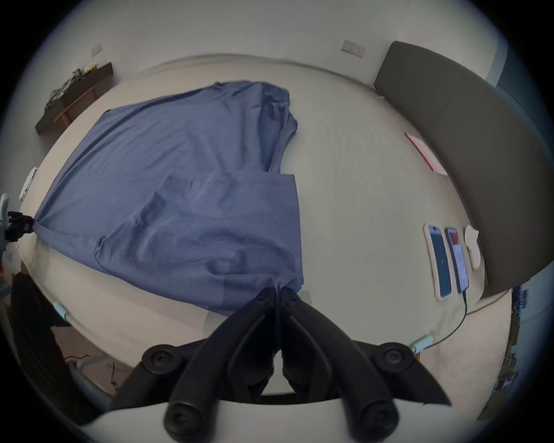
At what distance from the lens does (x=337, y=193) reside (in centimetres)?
25.0

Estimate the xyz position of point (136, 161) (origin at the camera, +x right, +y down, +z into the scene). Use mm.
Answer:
(-255, -112, 215)

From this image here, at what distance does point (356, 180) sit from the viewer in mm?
272

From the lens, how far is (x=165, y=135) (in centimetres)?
24.5

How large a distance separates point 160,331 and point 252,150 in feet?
0.91

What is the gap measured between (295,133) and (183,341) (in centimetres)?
38.2

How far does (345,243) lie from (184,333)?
0.23m

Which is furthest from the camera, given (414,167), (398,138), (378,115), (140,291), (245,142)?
(378,115)

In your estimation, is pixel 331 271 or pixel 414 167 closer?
pixel 331 271

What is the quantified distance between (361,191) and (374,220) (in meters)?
0.06

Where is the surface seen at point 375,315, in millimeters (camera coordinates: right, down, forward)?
(134, 127, 173)

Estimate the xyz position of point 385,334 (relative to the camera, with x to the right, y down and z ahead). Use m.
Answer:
(0.153, 0.157, 0.161)

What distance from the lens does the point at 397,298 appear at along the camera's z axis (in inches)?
7.36

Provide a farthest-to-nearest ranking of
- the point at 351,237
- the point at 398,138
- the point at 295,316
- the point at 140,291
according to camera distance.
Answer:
the point at 398,138, the point at 351,237, the point at 140,291, the point at 295,316

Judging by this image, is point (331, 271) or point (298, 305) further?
point (331, 271)

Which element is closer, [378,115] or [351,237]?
[351,237]

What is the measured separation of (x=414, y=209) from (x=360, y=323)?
0.27 m

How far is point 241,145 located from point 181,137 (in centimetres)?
12.5

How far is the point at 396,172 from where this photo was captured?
31.7 cm

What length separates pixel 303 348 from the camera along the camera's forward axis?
0.06m

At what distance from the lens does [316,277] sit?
188 millimetres

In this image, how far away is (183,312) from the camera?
143 millimetres

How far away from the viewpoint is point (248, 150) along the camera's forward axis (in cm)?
23.5
